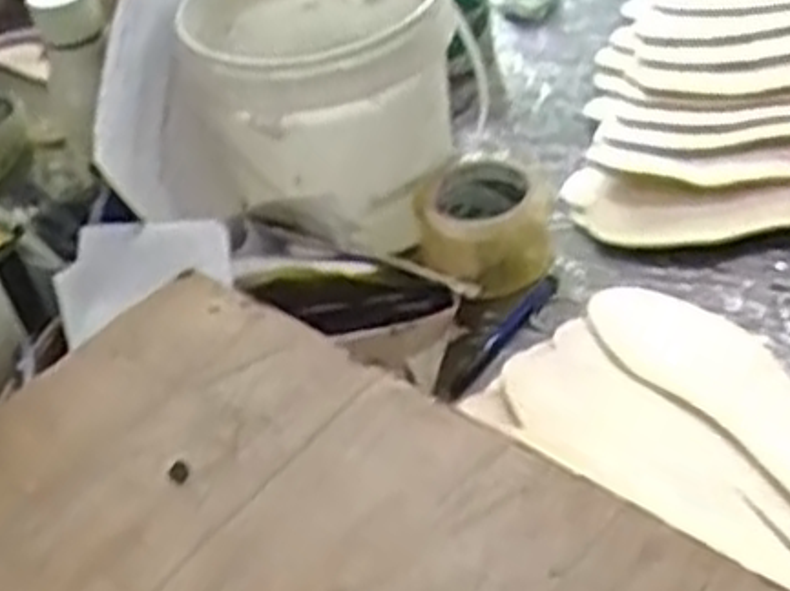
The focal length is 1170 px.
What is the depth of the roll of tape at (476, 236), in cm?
92.6
